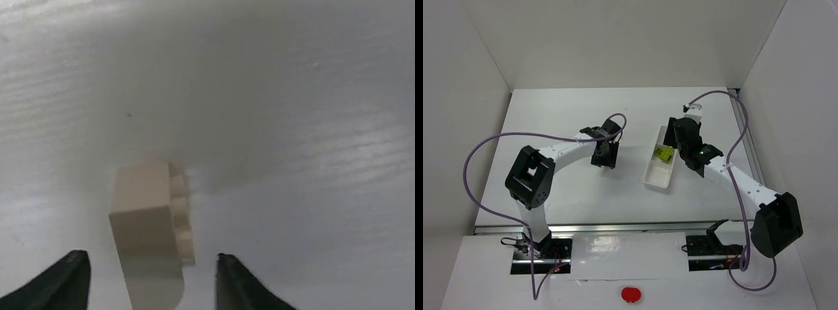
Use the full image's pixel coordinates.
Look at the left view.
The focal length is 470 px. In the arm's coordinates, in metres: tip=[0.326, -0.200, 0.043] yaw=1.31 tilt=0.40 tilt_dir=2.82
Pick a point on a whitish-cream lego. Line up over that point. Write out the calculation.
Whitish-cream lego: at (150, 229)
Spot straight below the gripper: (144, 262)
Error right in the picture: about 0.002 m
Error up in the picture: about 0.013 m
Picture right, in the arm's axes = (cos(yaw), sin(yaw)) = (cos(1.31), sin(1.31)) = (0.258, 0.966)
Picture up, in the arm's axes = (-sin(yaw), cos(yaw)) = (-0.966, 0.258)
Move = error right * picture right + error up * picture up = 0.002 * (0.258, 0.966) + 0.013 * (-0.966, 0.258) = (-0.012, 0.005) m
New position = tip + move = (0.326, -0.200) + (-0.012, 0.005) = (0.314, -0.195) m
Distance to move = sqrt((-0.012)^2 + 0.005^2) = 0.013 m
Already lined up (within 0.02 m)? 0.013 < 0.02, so yes
